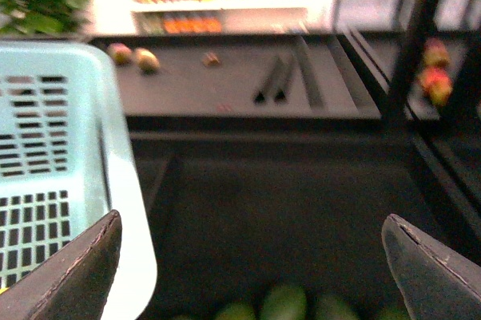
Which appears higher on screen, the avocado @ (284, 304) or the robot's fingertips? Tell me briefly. In the image, the robot's fingertips appear higher than the avocado @ (284, 304).
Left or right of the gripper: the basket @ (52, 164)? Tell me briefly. left
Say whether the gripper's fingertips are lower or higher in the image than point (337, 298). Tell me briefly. In the image, the gripper's fingertips appear higher than point (337, 298).
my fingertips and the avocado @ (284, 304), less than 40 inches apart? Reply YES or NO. YES
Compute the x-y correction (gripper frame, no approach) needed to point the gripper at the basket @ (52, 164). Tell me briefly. Move 8.6 inches left and 5.3 inches down.
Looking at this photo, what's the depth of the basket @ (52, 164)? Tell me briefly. I'd say 15.0 inches.
